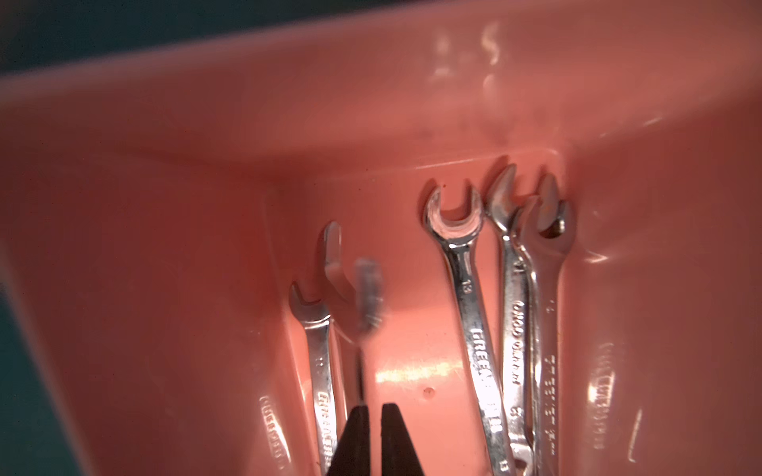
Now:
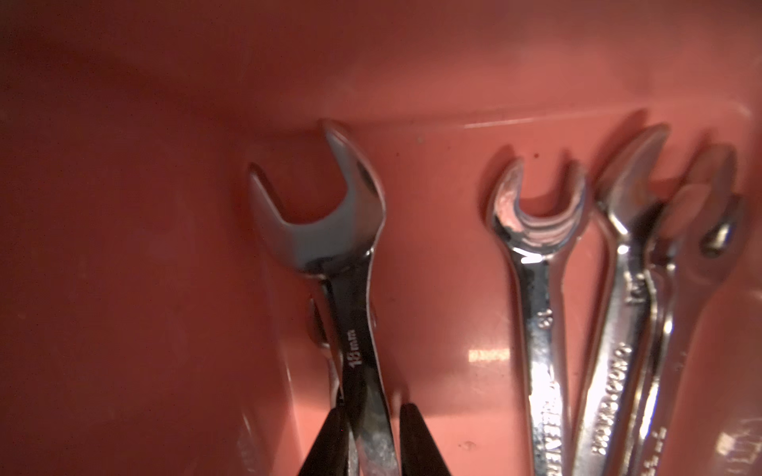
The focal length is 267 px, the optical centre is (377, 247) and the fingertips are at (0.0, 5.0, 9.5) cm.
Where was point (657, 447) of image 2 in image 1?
[551, 370]
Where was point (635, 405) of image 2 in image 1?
[531, 341]
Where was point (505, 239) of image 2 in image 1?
[437, 237]
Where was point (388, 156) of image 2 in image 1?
[354, 191]
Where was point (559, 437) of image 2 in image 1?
[489, 368]
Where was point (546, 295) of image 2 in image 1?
[466, 270]
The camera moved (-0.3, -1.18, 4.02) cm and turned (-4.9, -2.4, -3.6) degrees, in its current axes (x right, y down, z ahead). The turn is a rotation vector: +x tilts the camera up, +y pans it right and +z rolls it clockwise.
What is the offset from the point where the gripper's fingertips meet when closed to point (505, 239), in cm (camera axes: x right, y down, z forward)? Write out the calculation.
Same point in image 1: (437, 237)
Lens distortion: small
Without the rotation = (437, 237) rotated by (4.9, 2.4, 3.6) degrees = (451, 218)
Shift in x = 451 − 505 = -54 px
Pixels from centre = 451 − 377 = 74 px
Depth = (focal length × move right − pixels from centre × move ahead) ÷ shift = (267 × (-0.3) − 74 × 4.02) ÷ (-54) = (-80.1 − 297.48) ÷ (-54) = -377.58 ÷ (-54) = 7.0 cm
Right of the camera = (x − centre x) × depth ÷ focal length = (505 − 377) × 7.0 ÷ 267 = 3.4 cm
Down from the camera = (y − centre y) × depth ÷ focal length = (239 − 247) × 7.0 ÷ 267 = -0.2 cm
From the fingertips = (right, down, depth) − fingertips = (3.4, -0.2, 7.0) − (0.0, 5.0, 9.5) = (3.4, -5.2, -2.5) cm
Between the fingers? no
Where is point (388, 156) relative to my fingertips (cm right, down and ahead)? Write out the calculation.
Same point in image 1: (354, 191)
Lens distortion: small, but non-square pixels can throw off triangulation
Depth ≈ 7.5 cm
Right of the camera ≈ 0.3 cm
Down from the camera ≈ -2.4 cm
From the fingertips = (right, down, depth) − fingertips = (0.3, -2.4, 7.5) − (0.0, 5.0, 9.5) = (0.3, -7.4, -2.0) cm
Between the fingers? no
